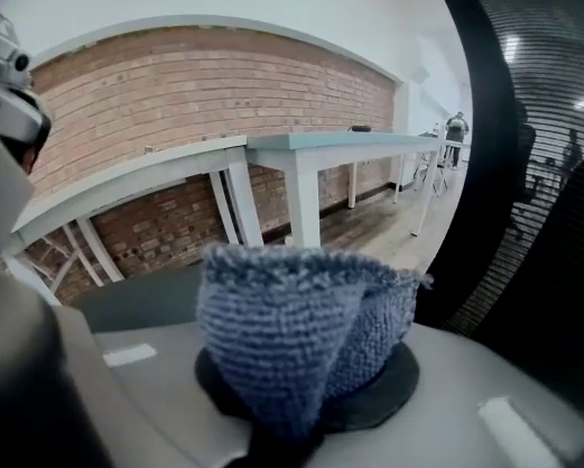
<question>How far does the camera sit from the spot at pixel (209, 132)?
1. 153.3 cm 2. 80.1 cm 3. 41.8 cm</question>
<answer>2.</answer>
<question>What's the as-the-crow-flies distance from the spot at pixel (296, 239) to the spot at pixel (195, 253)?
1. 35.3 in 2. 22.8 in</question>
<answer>1.</answer>
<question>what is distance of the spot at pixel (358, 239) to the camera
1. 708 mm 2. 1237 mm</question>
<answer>2.</answer>
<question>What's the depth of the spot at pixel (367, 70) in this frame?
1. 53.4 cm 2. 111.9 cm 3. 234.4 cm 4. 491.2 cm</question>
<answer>2.</answer>
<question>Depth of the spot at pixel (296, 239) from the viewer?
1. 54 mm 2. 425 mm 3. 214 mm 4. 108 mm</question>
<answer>2.</answer>
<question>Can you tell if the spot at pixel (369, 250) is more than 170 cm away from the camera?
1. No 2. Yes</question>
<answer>1.</answer>
